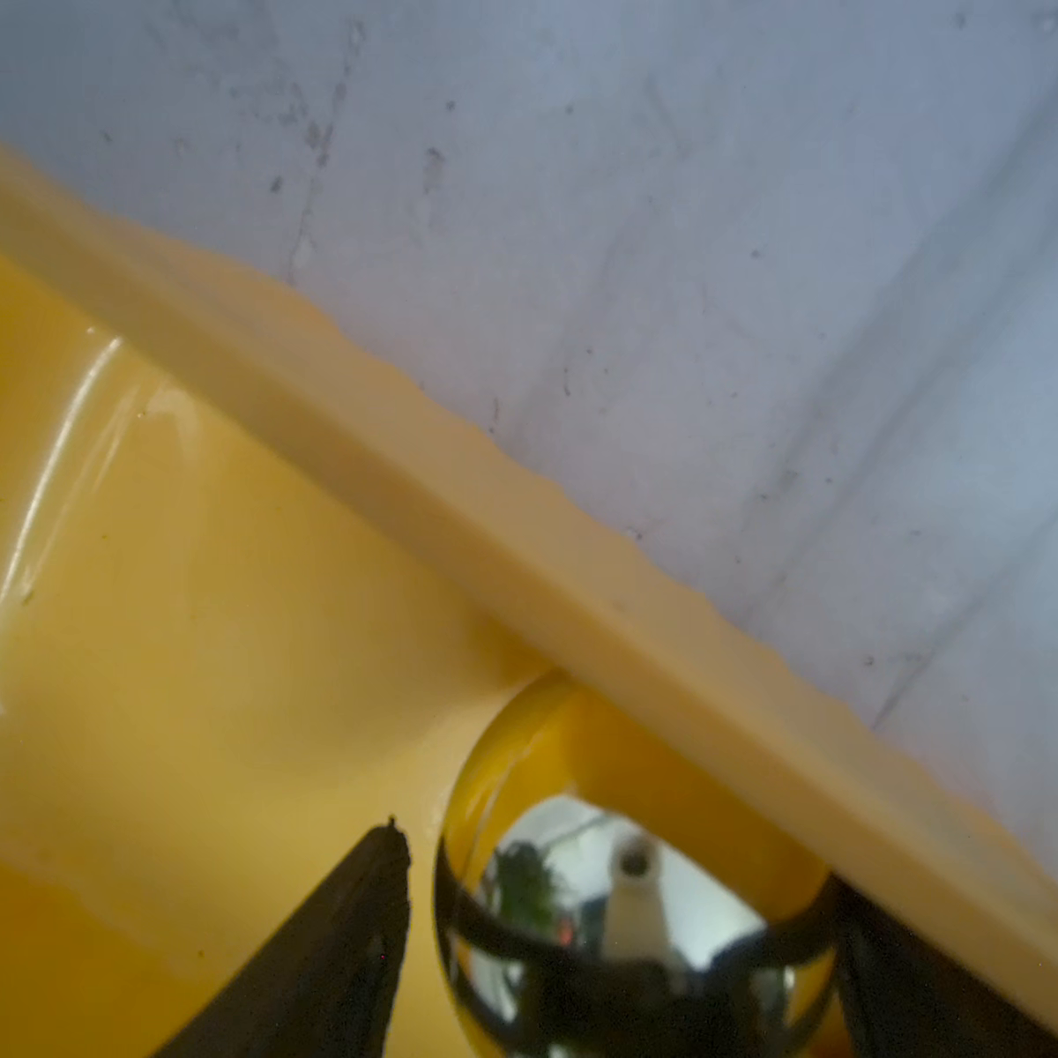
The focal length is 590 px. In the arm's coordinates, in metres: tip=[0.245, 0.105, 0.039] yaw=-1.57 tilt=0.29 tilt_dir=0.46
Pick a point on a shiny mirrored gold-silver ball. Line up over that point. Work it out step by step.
Shiny mirrored gold-silver ball: pixel (599, 953)
Going straight down, the gripper lands at: (614, 858)
Error right in the image ≈ 0.000 m
Error up in the image ≈ 0.004 m
Image right, in the arm's axes = (cos(yaw), sin(yaw)) = (cos(-1.57), sin(-1.57)) = (0.001, -1.000)
Image up, in the arm's axes = (-sin(yaw), cos(yaw)) = (1.000, 0.001)
Move = error right · image right + error up · image up = 0.000 · (0.001, -1.000) + 0.004 · (1.000, 0.001) = (0.004, 0.000) m
Target = tip + move = (0.245, 0.105) + (0.004, 0.000) = (0.249, 0.105) m
Length of the move = √(0.004² + 0.000²) = 0.004 m
Already lined up (within 0.02 m)? 0.004 < 0.02, so yes
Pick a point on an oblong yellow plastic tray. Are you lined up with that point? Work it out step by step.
Oblong yellow plastic tray: pixel (48, 549)
Going straight down, the gripper lands at: (614, 858)
Error right in the image ≈ -0.122 m
Error up in the image ≈ 0.038 m
Image right, in the arm's axes = (cos(yaw), sin(yaw)) = (cos(-1.57), sin(-1.57)) = (0.001, -1.000)
Image up, in the arm's axes = (-sin(yaw), cos(yaw)) = (1.000, 0.001)
Move = error right · image right + error up · image up = -0.122 · (0.001, -1.000) + 0.038 · (1.000, 0.001) = (0.038, 0.122) m
Target = tip + move = (0.245, 0.105) + (0.038, 0.122) = (0.283, 0.227) m
Length of the move = √(0.038² + 0.122²) = 0.128 m
Lined up (within 0.02 m)? 0.128 ≥ 0.02, so no
